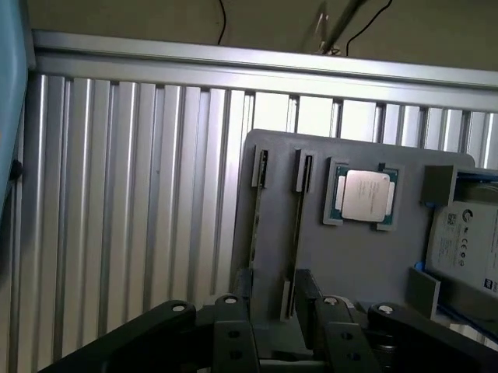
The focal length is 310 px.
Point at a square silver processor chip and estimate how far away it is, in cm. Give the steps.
Position in the image: (366, 197)
Edges: (362, 220), (369, 171)
Size in the image = √((369 − 362)² + (220 − 171)²) = 49 px
Real size ≈ 4.1 cm
Distance from the camera = focal length × real size / size in the image = 310 × 4.1 / 49 = 25.9 cm
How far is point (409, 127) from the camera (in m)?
0.278
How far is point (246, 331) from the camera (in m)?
0.085
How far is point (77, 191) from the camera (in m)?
0.274
